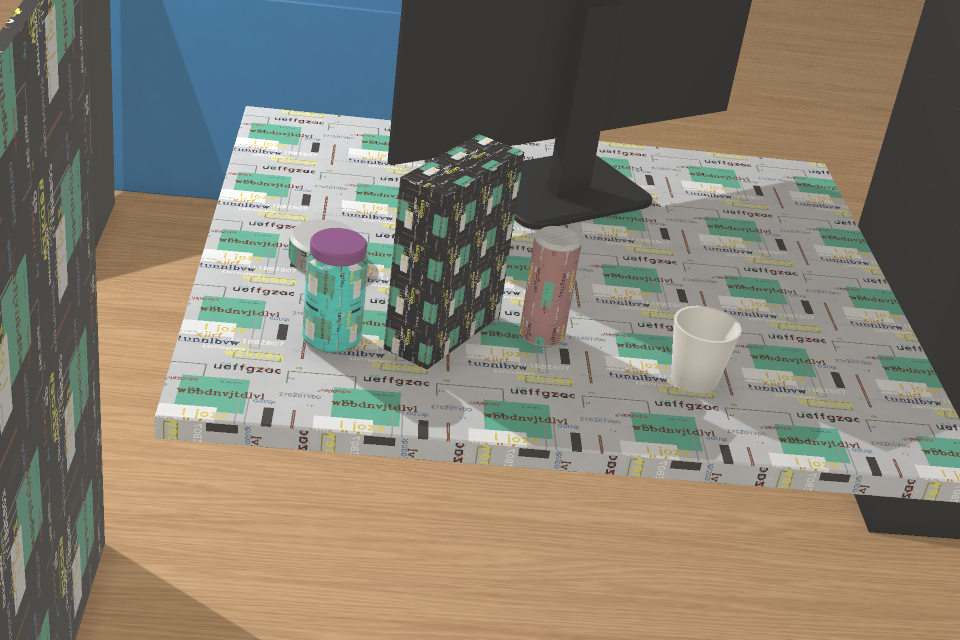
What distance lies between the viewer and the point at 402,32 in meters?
1.65

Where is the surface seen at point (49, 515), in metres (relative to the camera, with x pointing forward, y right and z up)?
(2.024, -0.627, -0.285)

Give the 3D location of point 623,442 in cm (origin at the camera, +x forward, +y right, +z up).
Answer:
(145.7, 15.0, -12.8)

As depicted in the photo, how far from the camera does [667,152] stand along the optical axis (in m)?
2.09

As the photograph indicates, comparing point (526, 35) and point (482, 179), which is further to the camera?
point (526, 35)

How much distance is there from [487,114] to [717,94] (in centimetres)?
39.8

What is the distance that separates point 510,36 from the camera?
174.3 cm

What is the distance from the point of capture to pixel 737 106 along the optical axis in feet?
15.16

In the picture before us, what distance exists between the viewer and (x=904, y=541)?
9.153 ft

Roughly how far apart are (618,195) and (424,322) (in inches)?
20.60

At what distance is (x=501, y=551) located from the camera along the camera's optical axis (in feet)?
8.60

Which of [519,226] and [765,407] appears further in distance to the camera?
[519,226]

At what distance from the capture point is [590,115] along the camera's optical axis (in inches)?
72.81

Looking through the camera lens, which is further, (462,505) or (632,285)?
(462,505)

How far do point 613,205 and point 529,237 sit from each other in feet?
0.50

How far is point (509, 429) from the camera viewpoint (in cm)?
145.3

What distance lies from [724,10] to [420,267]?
70.7 centimetres
